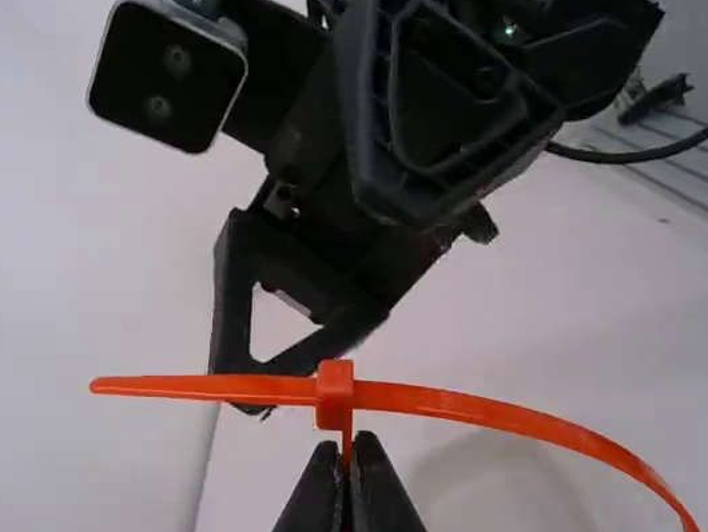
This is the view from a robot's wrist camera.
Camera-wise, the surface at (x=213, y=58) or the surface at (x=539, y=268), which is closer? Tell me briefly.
The surface at (x=213, y=58) is closer to the camera.

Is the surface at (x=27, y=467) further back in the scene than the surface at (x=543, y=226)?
no

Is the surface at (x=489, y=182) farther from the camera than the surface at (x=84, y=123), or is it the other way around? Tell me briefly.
The farther one is the surface at (x=84, y=123).

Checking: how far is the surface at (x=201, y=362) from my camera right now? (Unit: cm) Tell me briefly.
That's 79.7cm.

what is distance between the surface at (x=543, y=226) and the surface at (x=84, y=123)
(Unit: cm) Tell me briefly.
~72.1cm

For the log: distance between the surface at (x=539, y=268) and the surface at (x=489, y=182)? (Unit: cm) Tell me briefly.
Roughly 59.3cm.

